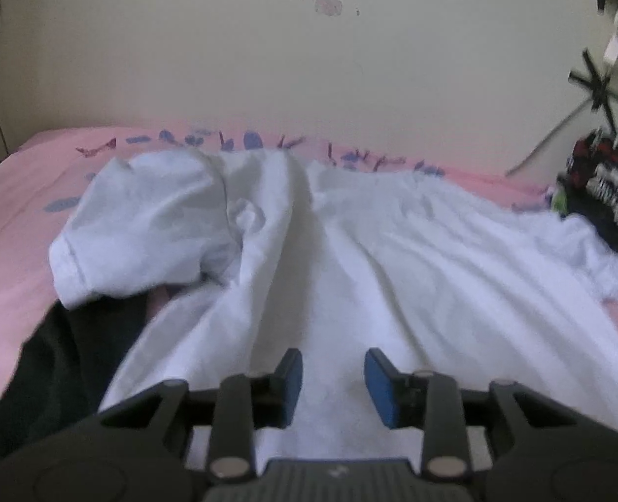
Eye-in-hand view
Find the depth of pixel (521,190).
0.565 metres
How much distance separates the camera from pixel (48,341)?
0.179 metres
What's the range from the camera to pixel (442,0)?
0.420 metres
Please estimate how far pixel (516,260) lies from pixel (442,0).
0.382 metres
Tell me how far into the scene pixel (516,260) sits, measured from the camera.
0.342 metres
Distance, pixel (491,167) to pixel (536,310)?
0.378 metres
